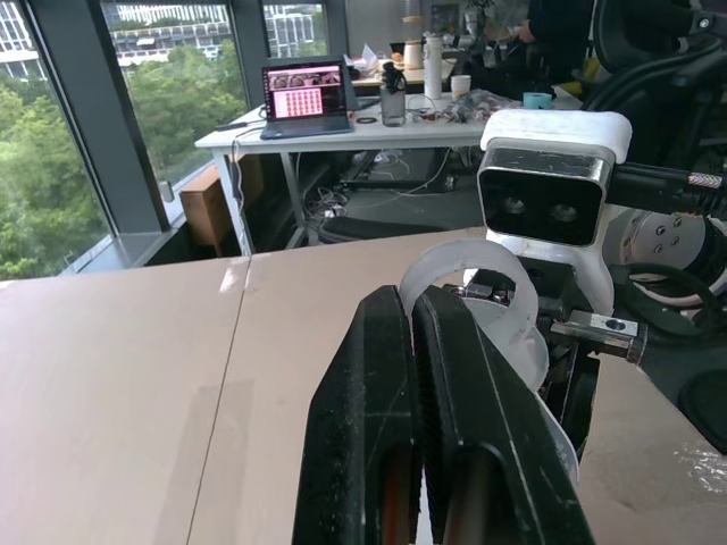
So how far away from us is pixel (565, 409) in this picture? About 16.2 cm
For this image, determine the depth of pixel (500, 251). About 10.6 cm
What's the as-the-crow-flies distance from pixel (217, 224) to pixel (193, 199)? About 10.0 cm
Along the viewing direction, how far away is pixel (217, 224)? About 121.8 cm
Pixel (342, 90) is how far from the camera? About 153.2 cm
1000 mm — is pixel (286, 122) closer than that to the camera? Nope
